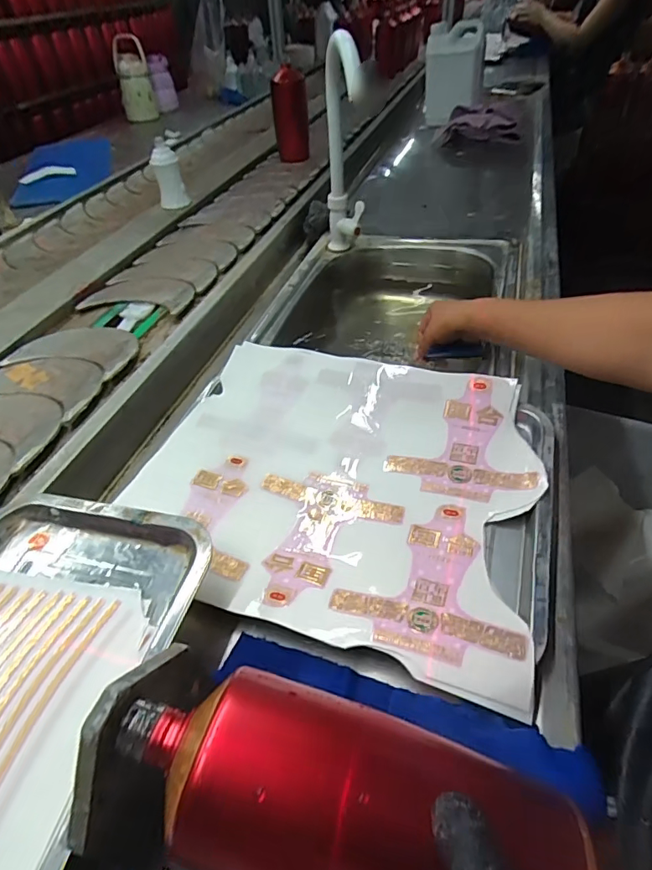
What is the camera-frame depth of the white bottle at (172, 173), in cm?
99.9
